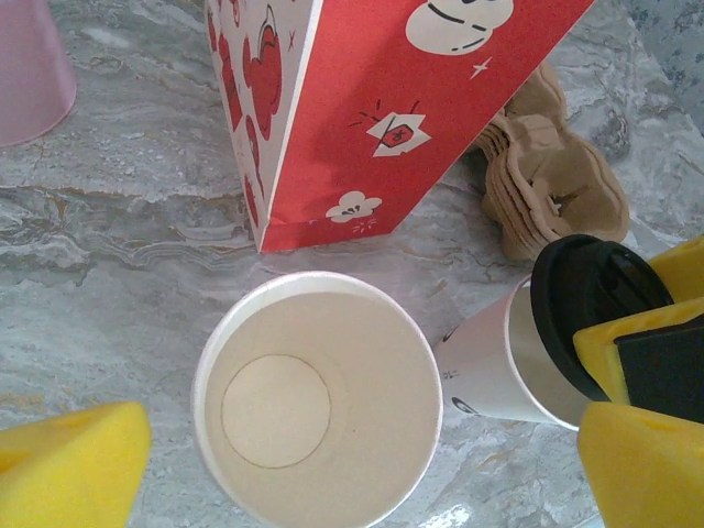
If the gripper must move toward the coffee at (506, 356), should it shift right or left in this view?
Right.

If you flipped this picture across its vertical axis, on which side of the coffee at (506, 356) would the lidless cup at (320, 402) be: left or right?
Right.

